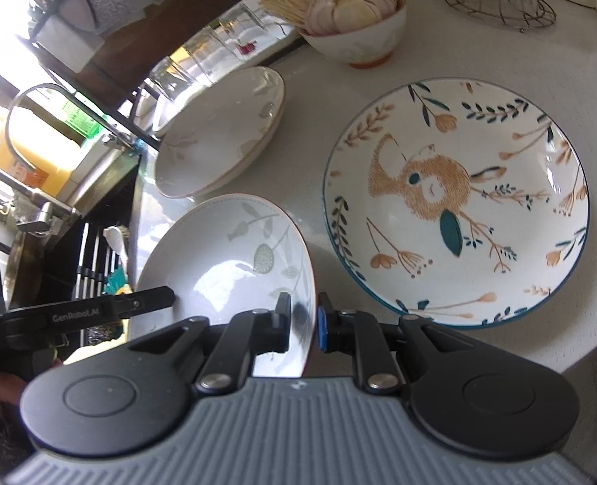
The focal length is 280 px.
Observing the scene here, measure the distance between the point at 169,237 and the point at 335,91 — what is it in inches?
8.57

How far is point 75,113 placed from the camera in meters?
0.449

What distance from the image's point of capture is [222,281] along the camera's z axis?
200 millimetres

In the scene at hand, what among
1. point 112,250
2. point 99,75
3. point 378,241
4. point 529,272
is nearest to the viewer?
point 529,272

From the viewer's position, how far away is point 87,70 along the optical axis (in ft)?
0.940

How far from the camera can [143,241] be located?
12.92 inches

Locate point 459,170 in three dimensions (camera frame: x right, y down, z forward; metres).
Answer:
(0.114, -0.050, 0.174)

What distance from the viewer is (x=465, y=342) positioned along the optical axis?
6.8cm

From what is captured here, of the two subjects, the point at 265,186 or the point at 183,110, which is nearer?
the point at 265,186

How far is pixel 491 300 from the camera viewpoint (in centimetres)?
13.2

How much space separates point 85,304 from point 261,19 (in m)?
0.424

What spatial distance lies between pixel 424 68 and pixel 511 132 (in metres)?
0.123

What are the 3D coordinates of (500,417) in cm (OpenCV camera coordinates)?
(3.9, 3.5, 3.7)

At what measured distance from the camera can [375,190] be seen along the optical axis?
19.9 centimetres

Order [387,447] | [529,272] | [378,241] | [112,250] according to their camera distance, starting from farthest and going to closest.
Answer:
[112,250] → [378,241] → [529,272] → [387,447]

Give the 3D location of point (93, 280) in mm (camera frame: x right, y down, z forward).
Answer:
(-424, 84, 473)

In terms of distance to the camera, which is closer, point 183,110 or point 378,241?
point 378,241

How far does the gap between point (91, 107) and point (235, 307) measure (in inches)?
18.56

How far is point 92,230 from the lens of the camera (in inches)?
20.07

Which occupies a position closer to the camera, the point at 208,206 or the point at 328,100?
the point at 208,206

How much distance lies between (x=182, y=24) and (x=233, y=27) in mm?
82

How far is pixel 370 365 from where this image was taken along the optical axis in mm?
63

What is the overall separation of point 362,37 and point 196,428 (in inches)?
10.90
